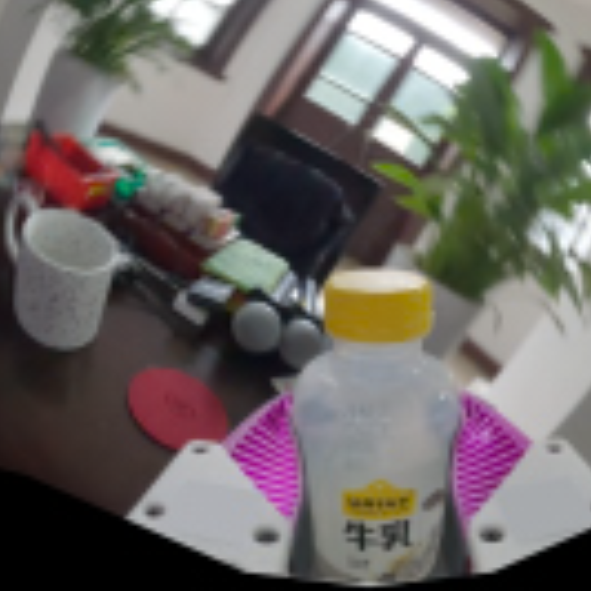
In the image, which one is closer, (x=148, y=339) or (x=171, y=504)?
(x=171, y=504)

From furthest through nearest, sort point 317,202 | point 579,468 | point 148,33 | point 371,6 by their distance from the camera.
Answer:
point 371,6 > point 317,202 > point 148,33 > point 579,468

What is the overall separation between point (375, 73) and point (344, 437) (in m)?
3.633

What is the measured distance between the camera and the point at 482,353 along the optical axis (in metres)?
2.871

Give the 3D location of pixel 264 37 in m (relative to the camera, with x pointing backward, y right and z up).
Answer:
(-2.822, -0.366, 2.175)

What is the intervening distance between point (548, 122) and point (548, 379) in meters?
0.956

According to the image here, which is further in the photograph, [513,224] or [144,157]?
[144,157]

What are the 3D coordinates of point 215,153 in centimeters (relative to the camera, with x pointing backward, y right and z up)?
(-331.3, -76.2, 124.6)

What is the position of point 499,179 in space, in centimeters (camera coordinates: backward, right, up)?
(-46.7, 28.0, 15.6)

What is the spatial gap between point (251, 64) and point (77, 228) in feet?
10.663

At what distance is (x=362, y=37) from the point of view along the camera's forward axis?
292.9cm

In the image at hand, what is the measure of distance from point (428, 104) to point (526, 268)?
10.439 feet

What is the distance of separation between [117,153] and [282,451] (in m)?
0.608

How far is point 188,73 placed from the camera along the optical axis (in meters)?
2.860

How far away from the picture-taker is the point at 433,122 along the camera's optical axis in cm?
63.9

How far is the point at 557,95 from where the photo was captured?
0.345m

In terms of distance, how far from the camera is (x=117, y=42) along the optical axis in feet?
1.638

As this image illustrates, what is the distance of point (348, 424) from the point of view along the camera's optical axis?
0.339ft

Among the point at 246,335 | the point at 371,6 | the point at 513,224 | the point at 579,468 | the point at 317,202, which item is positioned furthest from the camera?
the point at 371,6

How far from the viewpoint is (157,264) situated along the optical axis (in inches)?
18.76

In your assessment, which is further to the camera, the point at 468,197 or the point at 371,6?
the point at 371,6

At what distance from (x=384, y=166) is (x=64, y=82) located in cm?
57.4

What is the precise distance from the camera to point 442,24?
2.740 m
